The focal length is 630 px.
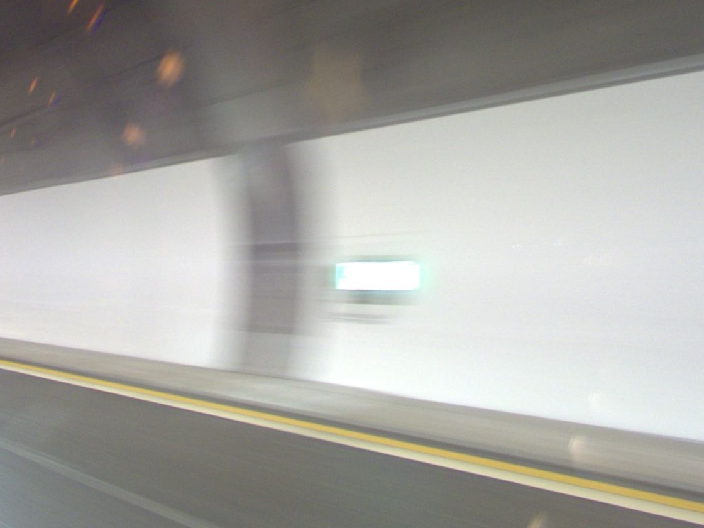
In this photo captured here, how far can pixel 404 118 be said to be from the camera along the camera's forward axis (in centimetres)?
703

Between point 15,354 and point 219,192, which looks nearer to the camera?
point 219,192

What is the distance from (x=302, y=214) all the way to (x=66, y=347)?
560 centimetres

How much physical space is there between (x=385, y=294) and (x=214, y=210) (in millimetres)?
3162

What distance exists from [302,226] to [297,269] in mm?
564

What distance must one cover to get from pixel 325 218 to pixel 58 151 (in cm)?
600

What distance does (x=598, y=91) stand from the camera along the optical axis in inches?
232

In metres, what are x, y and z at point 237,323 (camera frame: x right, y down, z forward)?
(-1.65, 0.82, 8.84)

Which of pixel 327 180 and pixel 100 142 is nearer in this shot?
pixel 327 180

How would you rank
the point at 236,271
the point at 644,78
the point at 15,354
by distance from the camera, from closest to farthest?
the point at 644,78 < the point at 236,271 < the point at 15,354

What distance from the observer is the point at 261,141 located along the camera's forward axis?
8.27 meters

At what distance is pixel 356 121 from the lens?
24.3 ft

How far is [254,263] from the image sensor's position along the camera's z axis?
8662mm

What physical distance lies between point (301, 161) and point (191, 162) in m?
2.10

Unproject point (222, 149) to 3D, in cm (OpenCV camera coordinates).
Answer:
(-185, -158, 878)

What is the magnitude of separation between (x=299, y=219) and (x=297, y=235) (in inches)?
8.1

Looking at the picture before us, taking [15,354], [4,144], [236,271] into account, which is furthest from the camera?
[4,144]

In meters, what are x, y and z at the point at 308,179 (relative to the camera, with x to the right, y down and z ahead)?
(-0.56, -1.06, 8.03)

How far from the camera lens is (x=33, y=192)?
12.0 metres

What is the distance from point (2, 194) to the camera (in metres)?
12.8

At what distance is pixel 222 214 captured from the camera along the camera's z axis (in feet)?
29.7

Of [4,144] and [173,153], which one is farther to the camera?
[4,144]

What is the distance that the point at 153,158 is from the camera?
9593mm
